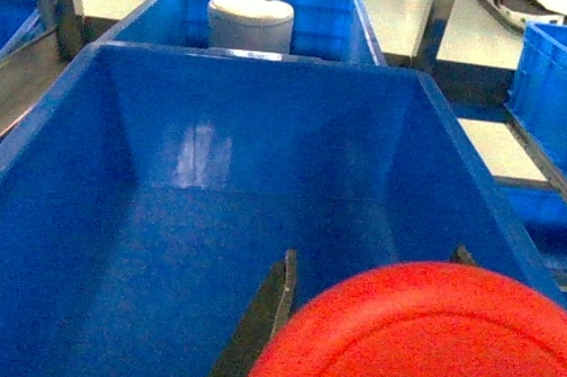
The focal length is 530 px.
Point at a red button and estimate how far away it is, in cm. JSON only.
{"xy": [441, 369], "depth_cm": 7.3}
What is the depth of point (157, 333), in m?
0.45
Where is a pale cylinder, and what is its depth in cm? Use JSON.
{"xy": [252, 21], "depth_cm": 83.3}
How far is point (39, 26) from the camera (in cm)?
94.5
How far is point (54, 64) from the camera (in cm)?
91.2
